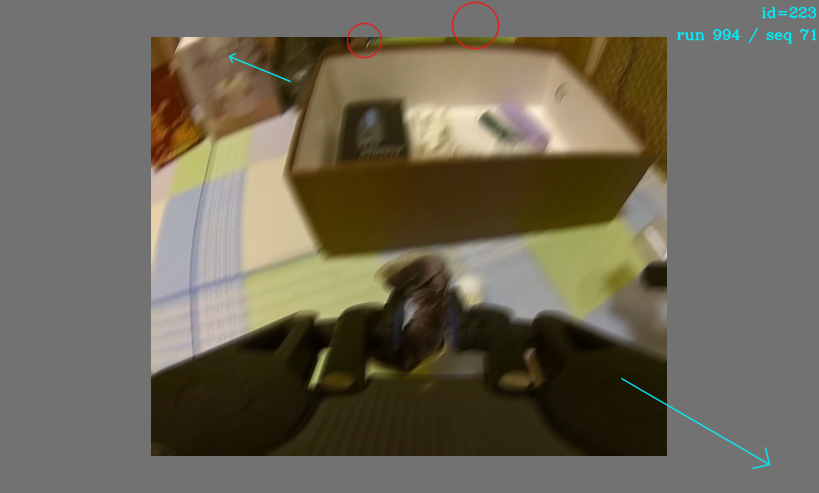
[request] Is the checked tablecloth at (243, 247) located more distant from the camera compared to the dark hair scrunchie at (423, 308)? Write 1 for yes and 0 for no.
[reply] 1
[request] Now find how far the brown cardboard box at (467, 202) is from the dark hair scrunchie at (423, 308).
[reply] 5.5 inches
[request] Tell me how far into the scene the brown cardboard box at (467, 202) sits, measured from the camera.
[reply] 9.9 inches
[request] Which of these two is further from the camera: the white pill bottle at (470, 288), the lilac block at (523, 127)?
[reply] the lilac block
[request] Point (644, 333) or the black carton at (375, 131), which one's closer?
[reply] point (644, 333)
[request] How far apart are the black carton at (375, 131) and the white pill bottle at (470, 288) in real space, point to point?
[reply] 8.3 inches
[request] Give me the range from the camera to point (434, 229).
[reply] 11.1 inches
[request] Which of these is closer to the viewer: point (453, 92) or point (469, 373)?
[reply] point (469, 373)
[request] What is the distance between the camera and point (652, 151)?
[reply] 8.6 inches
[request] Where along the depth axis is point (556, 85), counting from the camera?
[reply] 14.6 inches
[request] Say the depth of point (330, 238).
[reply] 10.9 inches
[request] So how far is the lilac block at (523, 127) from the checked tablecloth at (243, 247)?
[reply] 15.7 inches
